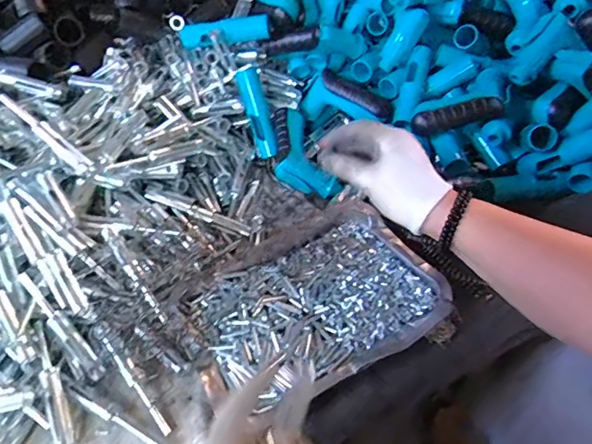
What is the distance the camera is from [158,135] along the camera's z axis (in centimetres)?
62.1

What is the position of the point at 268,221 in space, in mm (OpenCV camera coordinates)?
(-34, 0, 604)

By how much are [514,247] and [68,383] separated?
43.6 centimetres

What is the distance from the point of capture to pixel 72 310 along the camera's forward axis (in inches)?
19.65

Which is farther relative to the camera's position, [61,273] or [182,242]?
[182,242]

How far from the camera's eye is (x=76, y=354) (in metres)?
0.483

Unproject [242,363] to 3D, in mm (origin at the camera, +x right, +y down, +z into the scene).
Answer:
(-50, 131, 461)

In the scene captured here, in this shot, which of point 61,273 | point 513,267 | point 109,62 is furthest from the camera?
point 109,62

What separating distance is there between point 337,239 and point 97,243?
0.265 metres

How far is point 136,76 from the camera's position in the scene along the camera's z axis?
0.650 m

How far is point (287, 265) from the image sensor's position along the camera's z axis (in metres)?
0.545

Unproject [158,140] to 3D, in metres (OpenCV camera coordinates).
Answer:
(-0.173, -0.103, 0.624)

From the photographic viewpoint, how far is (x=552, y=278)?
433 mm

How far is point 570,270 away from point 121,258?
16.85 inches

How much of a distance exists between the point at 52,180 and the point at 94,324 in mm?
172

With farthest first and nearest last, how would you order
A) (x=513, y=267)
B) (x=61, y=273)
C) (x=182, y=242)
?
(x=182, y=242) → (x=61, y=273) → (x=513, y=267)

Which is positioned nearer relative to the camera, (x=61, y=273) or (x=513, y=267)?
(x=513, y=267)

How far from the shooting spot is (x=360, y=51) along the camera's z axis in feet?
2.250

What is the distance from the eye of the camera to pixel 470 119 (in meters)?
0.597

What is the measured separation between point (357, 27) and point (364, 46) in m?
0.036

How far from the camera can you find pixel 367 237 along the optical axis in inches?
22.63

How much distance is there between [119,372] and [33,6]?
1.594 ft

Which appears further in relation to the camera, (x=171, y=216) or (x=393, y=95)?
(x=393, y=95)
